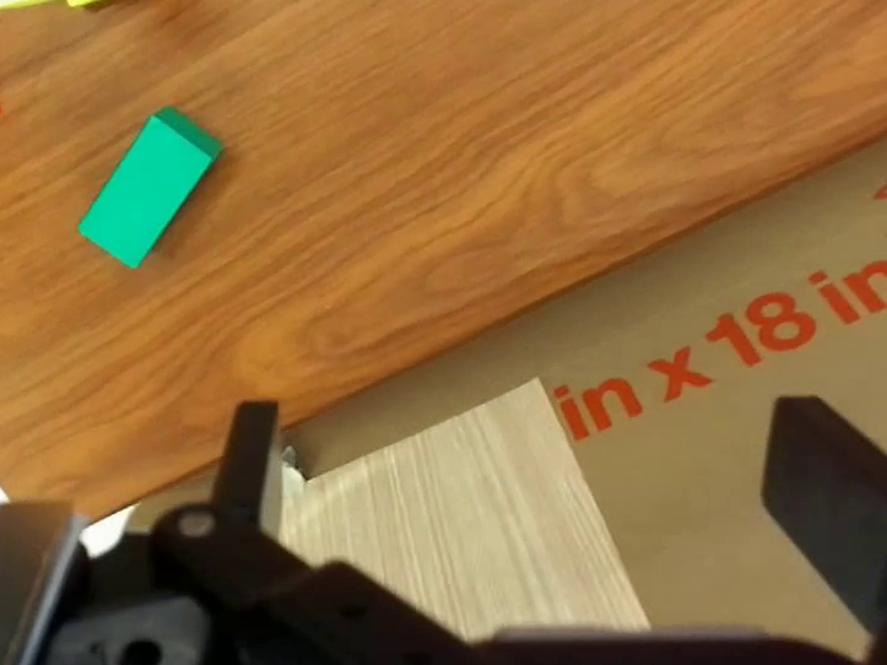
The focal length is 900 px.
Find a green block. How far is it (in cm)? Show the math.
Position in the image: (166, 161)
Endpoints: (103, 250), (193, 123)
Apparent size = √((193 − 103)² + (250 − 123)²) = 156 px
Real size ≈ 6.4 cm
Distance from the camera = focal length × real size ÷ apparent size = 900 × 6.4 ÷ 156 = 36.9 cm
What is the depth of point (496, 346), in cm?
39.6
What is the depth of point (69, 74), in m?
0.374
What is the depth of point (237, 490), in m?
0.125
